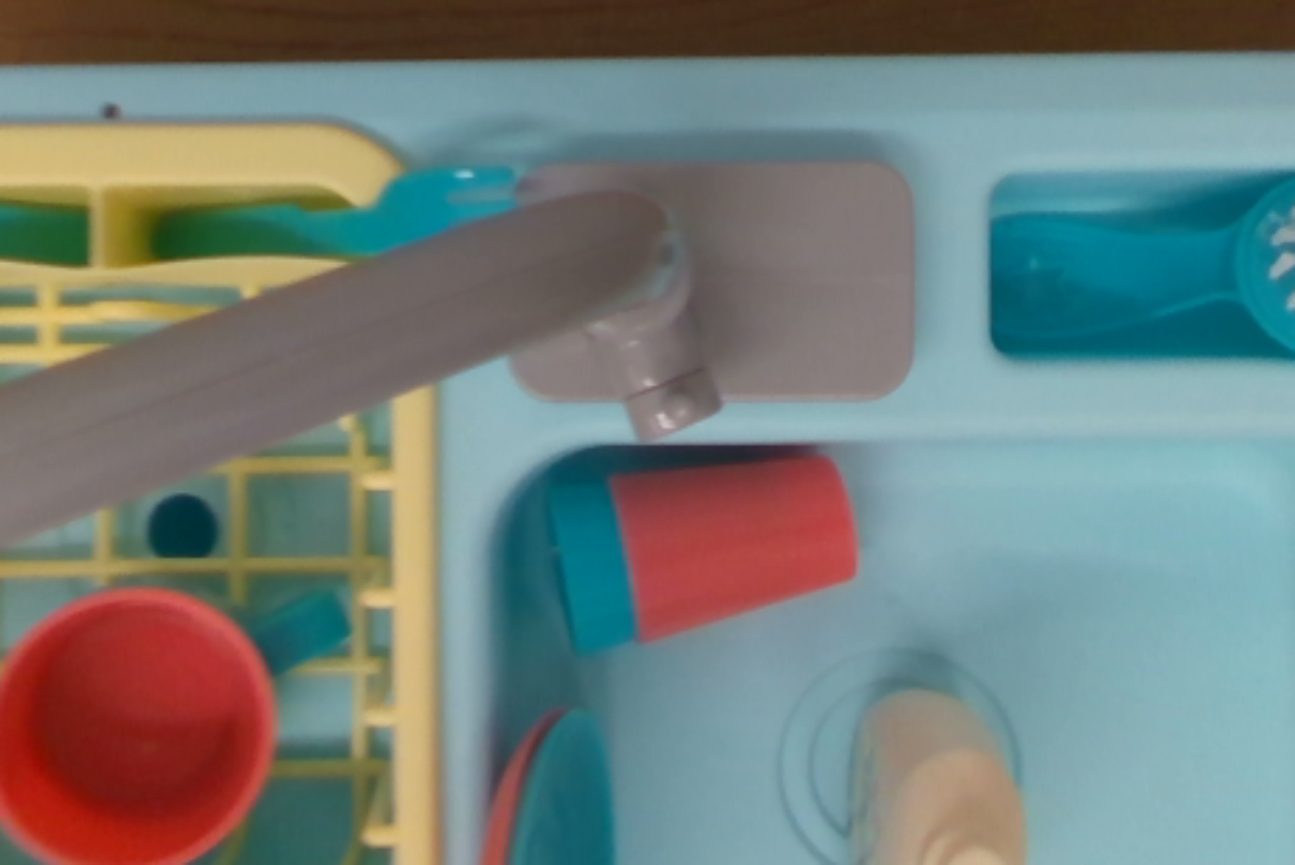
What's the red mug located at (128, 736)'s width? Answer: About 0.057m across.
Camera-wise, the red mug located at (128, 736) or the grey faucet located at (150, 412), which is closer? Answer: That's the grey faucet.
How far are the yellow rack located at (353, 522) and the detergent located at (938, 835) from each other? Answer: Roughly 0.160m.
